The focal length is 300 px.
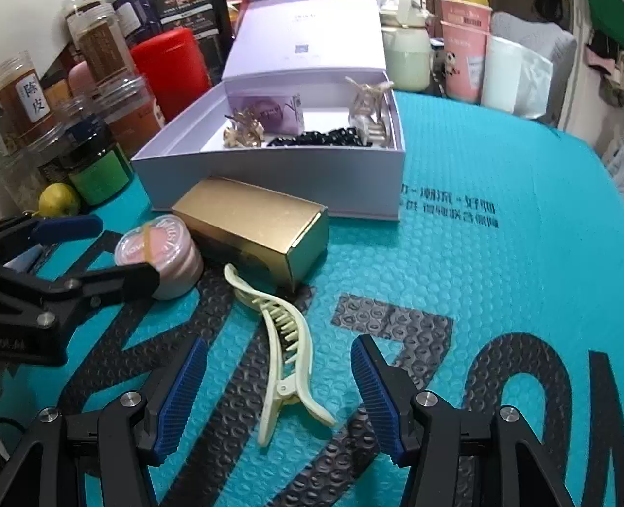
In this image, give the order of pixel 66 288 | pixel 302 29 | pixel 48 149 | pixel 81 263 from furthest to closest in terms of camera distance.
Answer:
pixel 302 29 > pixel 48 149 > pixel 81 263 > pixel 66 288

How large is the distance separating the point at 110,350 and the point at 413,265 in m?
0.210

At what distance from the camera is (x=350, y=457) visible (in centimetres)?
11.7

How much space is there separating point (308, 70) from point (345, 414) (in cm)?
37.6

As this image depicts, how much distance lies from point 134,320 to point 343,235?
0.521 feet

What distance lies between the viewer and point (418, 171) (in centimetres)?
26.0

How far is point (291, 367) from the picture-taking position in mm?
137

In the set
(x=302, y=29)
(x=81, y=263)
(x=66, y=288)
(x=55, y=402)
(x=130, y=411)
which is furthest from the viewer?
(x=302, y=29)

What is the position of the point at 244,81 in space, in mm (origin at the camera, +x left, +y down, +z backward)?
(86, -237, -355)

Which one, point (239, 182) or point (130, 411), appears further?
point (239, 182)

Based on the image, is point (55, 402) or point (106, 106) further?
point (106, 106)

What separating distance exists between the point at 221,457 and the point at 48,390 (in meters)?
0.139

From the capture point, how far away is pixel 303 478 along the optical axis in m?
0.110

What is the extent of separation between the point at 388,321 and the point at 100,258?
24.2cm

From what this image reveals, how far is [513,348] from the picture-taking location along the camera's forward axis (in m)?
0.143

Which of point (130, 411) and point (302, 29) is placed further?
point (302, 29)

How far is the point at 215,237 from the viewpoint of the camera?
18.2cm

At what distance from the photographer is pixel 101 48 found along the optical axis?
225 millimetres

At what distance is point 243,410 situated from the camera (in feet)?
0.445

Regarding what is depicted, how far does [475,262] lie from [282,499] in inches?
7.24

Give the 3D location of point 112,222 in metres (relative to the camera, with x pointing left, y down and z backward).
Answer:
(0.201, -0.033, -0.254)

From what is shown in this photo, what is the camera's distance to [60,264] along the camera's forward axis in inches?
8.76

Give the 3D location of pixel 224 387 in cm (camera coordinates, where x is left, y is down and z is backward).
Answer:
(4.6, 7.2, -14.4)
